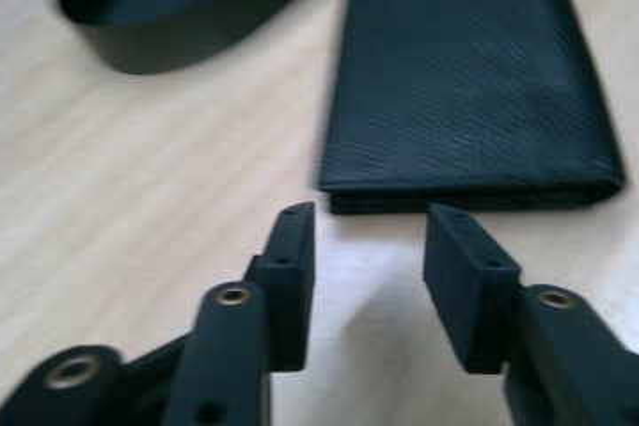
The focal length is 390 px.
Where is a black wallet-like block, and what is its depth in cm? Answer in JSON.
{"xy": [471, 128], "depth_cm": 13.5}
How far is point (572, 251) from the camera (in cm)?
11.7
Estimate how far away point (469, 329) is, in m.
0.074
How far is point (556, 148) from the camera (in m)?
0.124
